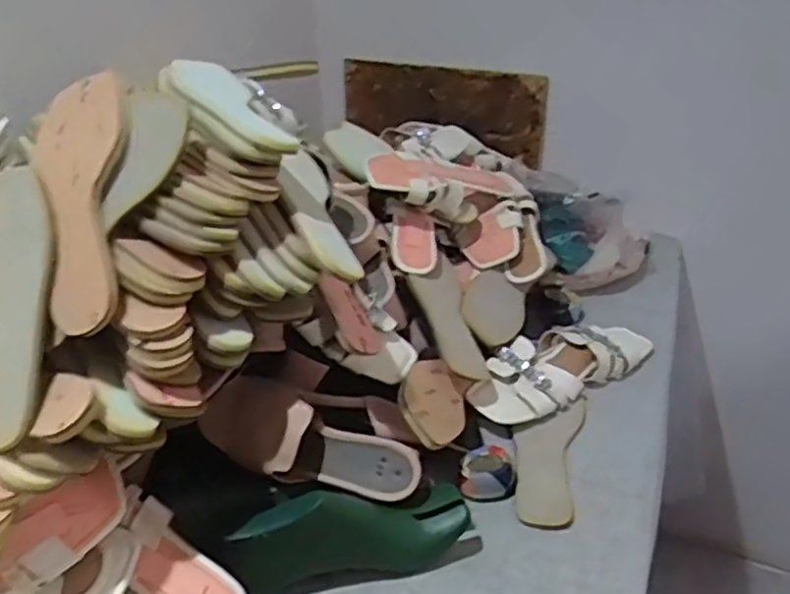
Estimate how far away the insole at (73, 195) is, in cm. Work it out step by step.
Endpoints: (85, 77), (72, 337)
Real size ≈ 21.4 cm
Size in the image = √((85 - 72)² + (337 - 77)²) = 260 px
Focal length ≈ 690 px
Distance = focal length · real size / size in the image = 690 · 21.4 / 260 = 56.8 cm
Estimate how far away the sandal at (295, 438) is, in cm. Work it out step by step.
Endpoints: (212, 398), (409, 496)
Real size ≈ 22.4 cm
Size in the image = √((409 - 212)² + (496 - 398)²) = 220 px
Distance = focal length · real size / size in the image = 690 · 22.4 / 220 = 70.3 cm
